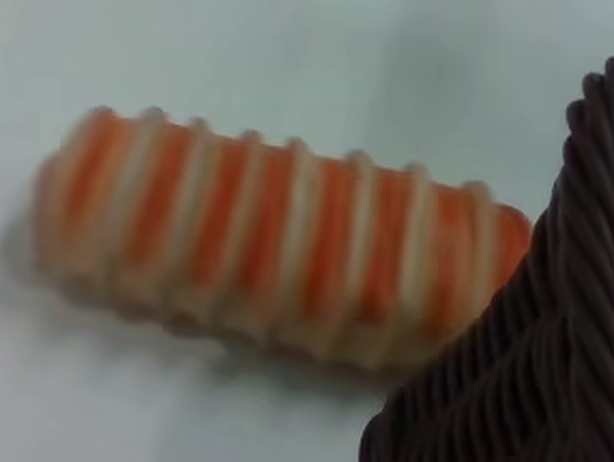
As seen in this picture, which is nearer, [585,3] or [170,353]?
[170,353]

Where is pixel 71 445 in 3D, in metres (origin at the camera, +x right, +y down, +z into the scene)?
(-0.059, 0.053, 0.330)

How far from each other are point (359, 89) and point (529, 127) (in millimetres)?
61

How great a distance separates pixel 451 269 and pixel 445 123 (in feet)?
0.352

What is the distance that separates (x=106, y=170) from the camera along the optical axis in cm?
33.6

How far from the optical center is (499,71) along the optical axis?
18.24 inches

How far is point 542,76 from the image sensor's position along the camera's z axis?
0.469 metres

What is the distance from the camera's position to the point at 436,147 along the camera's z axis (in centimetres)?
43.1

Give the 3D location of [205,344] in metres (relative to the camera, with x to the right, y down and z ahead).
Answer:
(-0.028, 0.031, 0.357)

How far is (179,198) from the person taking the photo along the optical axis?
33.5 centimetres

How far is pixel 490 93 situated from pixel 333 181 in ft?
0.404

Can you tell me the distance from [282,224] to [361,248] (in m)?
0.021

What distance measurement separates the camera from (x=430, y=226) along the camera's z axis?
34.8 cm

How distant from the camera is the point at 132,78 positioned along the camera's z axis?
41.5cm

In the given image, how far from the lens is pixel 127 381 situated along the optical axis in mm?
345

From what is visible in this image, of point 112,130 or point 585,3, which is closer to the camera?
point 112,130

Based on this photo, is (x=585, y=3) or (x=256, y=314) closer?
(x=256, y=314)

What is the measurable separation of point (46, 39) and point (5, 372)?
0.126 meters

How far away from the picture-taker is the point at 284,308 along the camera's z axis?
34.0cm

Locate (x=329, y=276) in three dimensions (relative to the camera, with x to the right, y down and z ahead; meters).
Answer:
(0.006, 0.012, 0.337)

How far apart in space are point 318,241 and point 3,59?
0.132 meters
